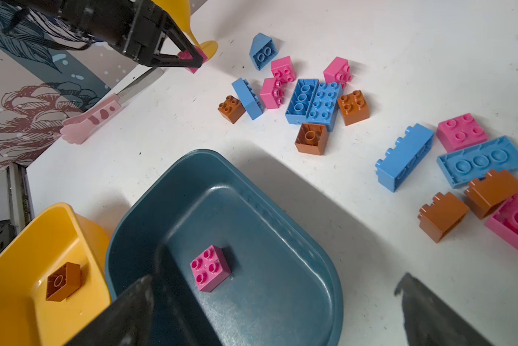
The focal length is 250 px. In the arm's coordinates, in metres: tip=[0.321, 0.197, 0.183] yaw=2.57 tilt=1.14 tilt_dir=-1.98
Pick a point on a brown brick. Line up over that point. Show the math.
Brown brick: at (488, 191)
Where the gripper would land: (339, 322)
Error right in the image ≈ 0.140 m
Error up in the image ≈ 0.078 m
Image right, in the arm's axes = (cos(yaw), sin(yaw)) = (cos(2.57), sin(2.57)) = (-0.841, 0.541)
Image up, in the arm's axes = (-sin(yaw), cos(yaw)) = (-0.541, -0.841)
Move = error right * image right + error up * image up = 0.140 * (-0.841, 0.541) + 0.078 * (-0.541, -0.841) = (-0.160, 0.010) m
New position = tip + move = (0.321, 0.197) + (-0.160, 0.010) = (0.161, 0.207) m
Length of the move = sqrt((-0.160)^2 + 0.010^2) = 0.160 m
Lined up to begin with (within 0.02 m)? 0.160 >= 0.02, so no
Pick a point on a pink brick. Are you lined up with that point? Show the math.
Pink brick: at (210, 269)
Where the gripper would land: (339, 322)
Error right in the image ≈ -0.125 m
Error up in the image ≈ 0.047 m
Image right, in the arm's axes = (cos(yaw), sin(yaw)) = (cos(2.57), sin(2.57)) = (-0.841, 0.541)
Image up, in the arm's axes = (-sin(yaw), cos(yaw)) = (-0.541, -0.841)
Move = error right * image right + error up * image up = -0.125 * (-0.841, 0.541) + 0.047 * (-0.541, -0.841) = (0.080, -0.107) m
New position = tip + move = (0.321, 0.197) + (0.080, -0.107) = (0.401, 0.090) m
Length of the move = sqrt(0.080^2 + (-0.107)^2) = 0.134 m
Lined up (within 0.02 m)? 0.134 >= 0.02, so no
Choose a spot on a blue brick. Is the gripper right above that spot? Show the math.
Blue brick: at (404, 156)
Where the gripper would land: (339, 322)
Error right in the image ≈ 0.088 m
Error up in the image ≈ 0.124 m
Image right, in the arm's axes = (cos(yaw), sin(yaw)) = (cos(2.57), sin(2.57)) = (-0.841, 0.541)
Image up, in the arm's axes = (-sin(yaw), cos(yaw)) = (-0.541, -0.841)
Move = error right * image right + error up * image up = 0.088 * (-0.841, 0.541) + 0.124 * (-0.541, -0.841) = (-0.141, -0.057) m
New position = tip + move = (0.321, 0.197) + (-0.141, -0.057) = (0.180, 0.140) m
Length of the move = sqrt((-0.141)^2 + (-0.057)^2) = 0.152 m
Lined up (within 0.02 m)? 0.152 >= 0.02, so no
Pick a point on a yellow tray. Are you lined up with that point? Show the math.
Yellow tray: at (15, 328)
Where the gripper would land: (339, 322)
Error right in the image ≈ -0.408 m
Error up in the image ≈ 0.006 m, ignoring height (the point only appears below the landing spot because of the viewpoint)
Image right, in the arm's axes = (cos(yaw), sin(yaw)) = (cos(2.57), sin(2.57)) = (-0.841, 0.541)
Image up, in the arm's axes = (-sin(yaw), cos(yaw)) = (-0.541, -0.841)
Move = error right * image right + error up * image up = -0.408 * (-0.841, 0.541) + 0.006 * (-0.541, -0.841) = (0.340, -0.226) m
New position = tip + move = (0.321, 0.197) + (0.340, -0.226) = (0.661, -0.029) m
Length of the move = sqrt(0.340^2 + (-0.226)^2) = 0.408 m
Lined up (within 0.02 m)? 0.408 >= 0.02, so no
